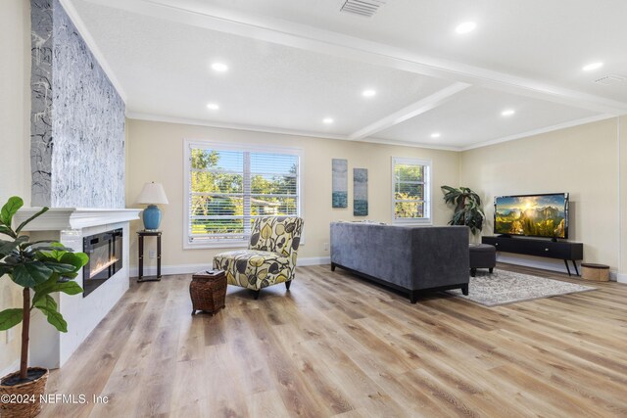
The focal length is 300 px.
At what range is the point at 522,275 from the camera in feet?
15.3

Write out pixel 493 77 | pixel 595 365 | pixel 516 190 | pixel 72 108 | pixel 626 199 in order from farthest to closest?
1. pixel 516 190
2. pixel 626 199
3. pixel 493 77
4. pixel 72 108
5. pixel 595 365

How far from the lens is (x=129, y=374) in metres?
1.86

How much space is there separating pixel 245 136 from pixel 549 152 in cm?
539

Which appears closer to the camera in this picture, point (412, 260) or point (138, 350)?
point (138, 350)

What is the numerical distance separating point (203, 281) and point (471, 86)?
364 centimetres

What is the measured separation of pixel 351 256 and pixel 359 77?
2.46 metres

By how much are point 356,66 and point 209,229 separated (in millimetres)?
3431

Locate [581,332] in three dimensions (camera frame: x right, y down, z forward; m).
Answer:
(2.26, 1.04, 2.52)

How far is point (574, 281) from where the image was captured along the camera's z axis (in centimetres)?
435

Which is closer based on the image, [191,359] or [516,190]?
[191,359]

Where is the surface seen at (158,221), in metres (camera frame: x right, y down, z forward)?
(-2.22, 0.18, 4.26)

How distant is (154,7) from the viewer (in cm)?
207

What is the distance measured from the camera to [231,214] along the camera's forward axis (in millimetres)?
5148

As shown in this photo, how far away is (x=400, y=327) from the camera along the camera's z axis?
2623 mm

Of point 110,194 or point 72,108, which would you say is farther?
point 110,194

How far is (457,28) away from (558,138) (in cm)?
413

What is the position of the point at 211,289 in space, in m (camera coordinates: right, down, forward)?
(-0.99, 0.78, 2.88)

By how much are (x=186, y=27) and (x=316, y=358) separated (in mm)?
2765

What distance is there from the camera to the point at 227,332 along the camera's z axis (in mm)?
2508

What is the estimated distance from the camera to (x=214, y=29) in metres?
2.34

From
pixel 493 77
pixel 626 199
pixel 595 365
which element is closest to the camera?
pixel 595 365

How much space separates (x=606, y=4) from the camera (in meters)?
2.13
